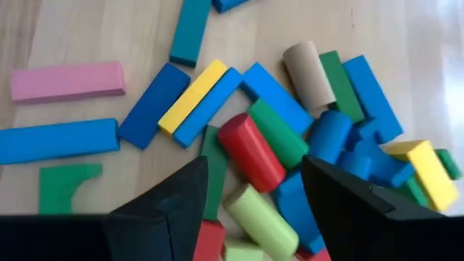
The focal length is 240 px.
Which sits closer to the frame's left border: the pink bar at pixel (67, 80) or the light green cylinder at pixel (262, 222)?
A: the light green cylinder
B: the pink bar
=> B
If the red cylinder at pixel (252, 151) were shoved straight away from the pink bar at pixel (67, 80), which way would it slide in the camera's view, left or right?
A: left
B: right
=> B
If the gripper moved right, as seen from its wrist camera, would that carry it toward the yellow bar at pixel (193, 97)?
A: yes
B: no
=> B
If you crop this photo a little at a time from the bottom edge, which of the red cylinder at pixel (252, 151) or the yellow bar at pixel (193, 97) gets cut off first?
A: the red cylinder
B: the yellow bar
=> A
